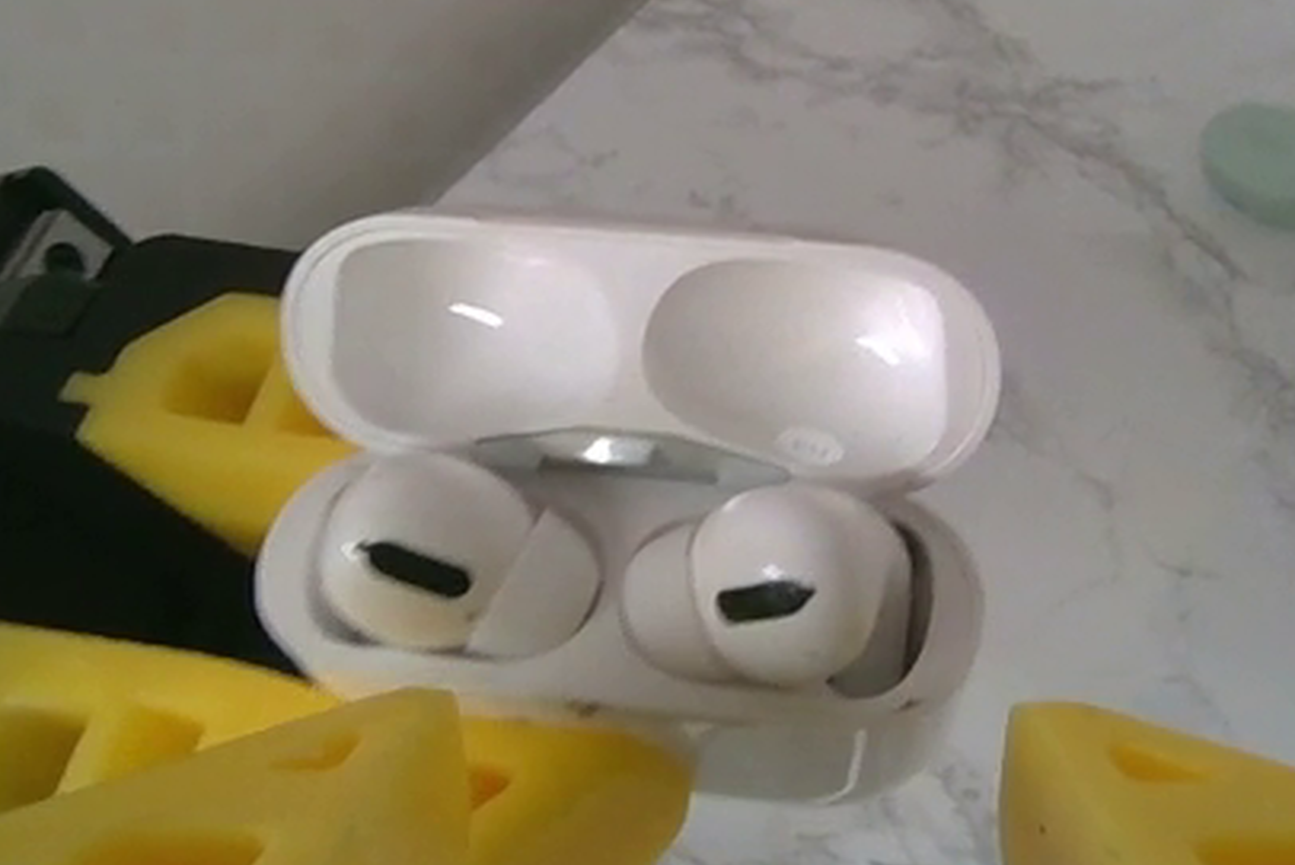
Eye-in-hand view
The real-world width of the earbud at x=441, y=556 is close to 15 mm.
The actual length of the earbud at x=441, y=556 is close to 22 mm.
